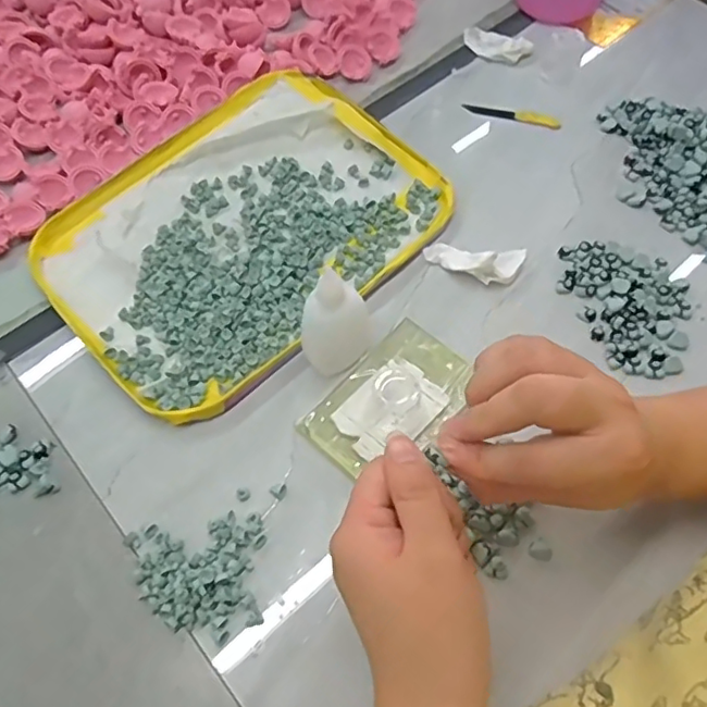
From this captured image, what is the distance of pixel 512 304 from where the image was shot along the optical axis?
0.436 m

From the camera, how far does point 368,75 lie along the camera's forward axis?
1.796 feet

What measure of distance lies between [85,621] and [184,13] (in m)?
0.508

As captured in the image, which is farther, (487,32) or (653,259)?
(487,32)

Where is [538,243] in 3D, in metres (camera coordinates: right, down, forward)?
(0.137, -0.081, 0.459)

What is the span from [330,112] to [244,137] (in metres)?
0.071

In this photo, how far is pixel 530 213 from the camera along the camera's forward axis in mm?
474

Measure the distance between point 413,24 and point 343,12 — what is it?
0.219ft

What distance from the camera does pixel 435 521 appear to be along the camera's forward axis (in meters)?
0.251

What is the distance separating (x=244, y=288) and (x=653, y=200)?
1.027ft

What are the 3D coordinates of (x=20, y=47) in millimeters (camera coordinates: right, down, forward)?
(-294, -270, 549)

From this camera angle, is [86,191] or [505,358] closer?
[505,358]

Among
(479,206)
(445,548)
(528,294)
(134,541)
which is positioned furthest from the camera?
(479,206)

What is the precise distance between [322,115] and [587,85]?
0.234m

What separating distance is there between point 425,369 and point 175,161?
0.259m

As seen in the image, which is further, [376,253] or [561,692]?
[376,253]

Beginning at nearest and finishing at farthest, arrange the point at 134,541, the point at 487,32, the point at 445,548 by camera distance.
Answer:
the point at 445,548 → the point at 134,541 → the point at 487,32

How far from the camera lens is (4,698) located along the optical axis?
32.2cm

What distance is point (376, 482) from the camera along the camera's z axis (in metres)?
0.271

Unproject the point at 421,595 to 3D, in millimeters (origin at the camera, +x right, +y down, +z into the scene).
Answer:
(26, 92, 236)

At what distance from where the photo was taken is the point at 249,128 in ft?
1.622

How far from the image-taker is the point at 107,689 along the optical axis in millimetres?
325

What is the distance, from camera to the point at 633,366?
1.326 ft
